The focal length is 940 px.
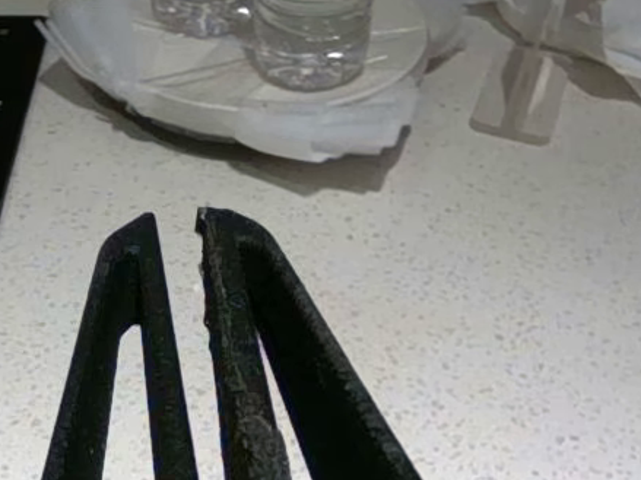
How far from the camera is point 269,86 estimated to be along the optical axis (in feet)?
1.735

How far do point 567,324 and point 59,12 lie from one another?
1.070ft

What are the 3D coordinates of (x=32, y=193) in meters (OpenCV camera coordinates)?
(-0.151, -0.025, 0.478)

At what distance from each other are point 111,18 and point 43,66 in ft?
0.204

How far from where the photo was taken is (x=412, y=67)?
541 millimetres

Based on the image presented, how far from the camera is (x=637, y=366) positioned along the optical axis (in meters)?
0.437

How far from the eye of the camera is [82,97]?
55.3cm

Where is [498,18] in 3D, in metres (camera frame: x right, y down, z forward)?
(0.112, -0.145, 0.661)

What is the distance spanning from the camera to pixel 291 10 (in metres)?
0.496

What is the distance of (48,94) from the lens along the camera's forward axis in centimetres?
54.9

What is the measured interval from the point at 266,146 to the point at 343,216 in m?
0.053

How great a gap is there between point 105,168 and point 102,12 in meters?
0.107

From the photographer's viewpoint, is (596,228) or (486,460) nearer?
(486,460)

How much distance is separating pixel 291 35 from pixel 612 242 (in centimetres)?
19.0

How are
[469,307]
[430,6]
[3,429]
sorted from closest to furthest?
[3,429] < [469,307] < [430,6]

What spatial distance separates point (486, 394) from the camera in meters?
0.414

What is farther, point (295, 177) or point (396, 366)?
point (295, 177)

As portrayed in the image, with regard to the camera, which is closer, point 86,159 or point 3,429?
point 3,429

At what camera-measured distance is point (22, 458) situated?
0.354 metres

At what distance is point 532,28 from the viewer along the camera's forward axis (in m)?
0.625

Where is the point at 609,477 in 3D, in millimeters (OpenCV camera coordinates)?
(108, 92, 389)

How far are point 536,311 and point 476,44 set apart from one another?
0.780ft

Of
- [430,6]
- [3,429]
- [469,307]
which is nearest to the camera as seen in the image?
[3,429]
